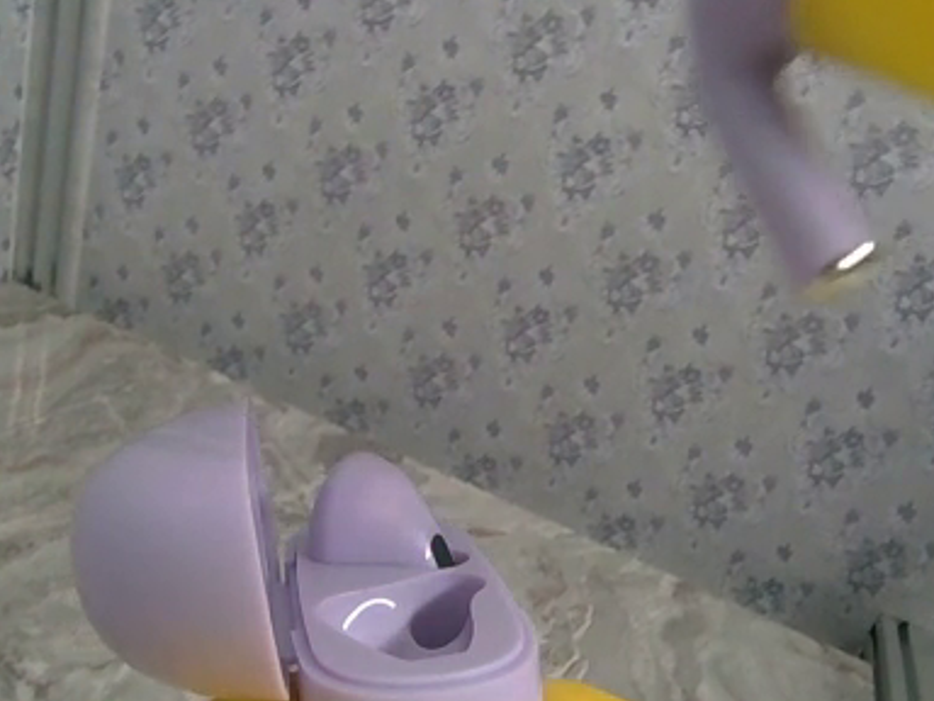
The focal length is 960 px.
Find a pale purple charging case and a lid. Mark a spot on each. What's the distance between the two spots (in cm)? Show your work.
Pale purple charging case: pixel (188, 592), depth ≈ 7.1 cm
Lid: pixel (171, 522), depth ≈ 7.2 cm
Offset in the image plane ≈ 0.5 cm
Depth offset = 7.2 − 7.1 = 0.1 cm
Straight-line distance = √(offset in the image plane² + depth offset²) = √(0.5² + 0.1²) = 0.5 cm
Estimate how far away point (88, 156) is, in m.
0.797
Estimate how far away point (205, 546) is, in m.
0.070
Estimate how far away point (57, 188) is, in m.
0.800
